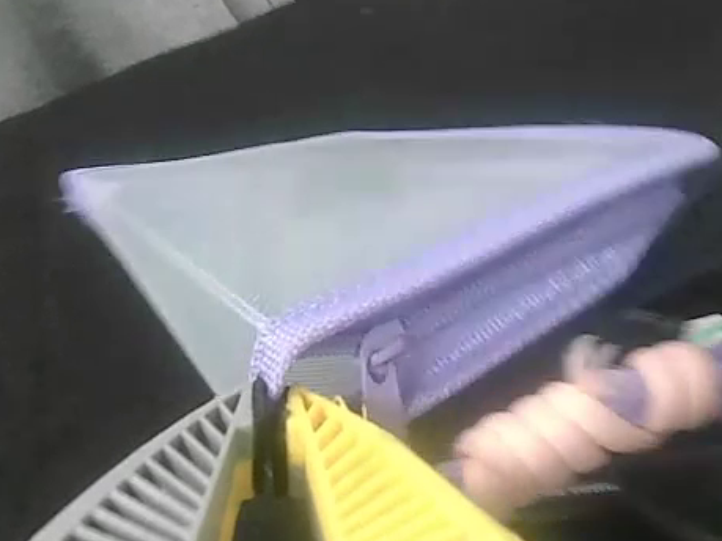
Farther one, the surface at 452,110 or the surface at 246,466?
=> The surface at 452,110.
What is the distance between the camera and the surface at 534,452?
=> 12.7cm.
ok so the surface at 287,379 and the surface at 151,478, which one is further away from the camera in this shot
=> The surface at 287,379.
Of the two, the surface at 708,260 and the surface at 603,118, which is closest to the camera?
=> The surface at 708,260.
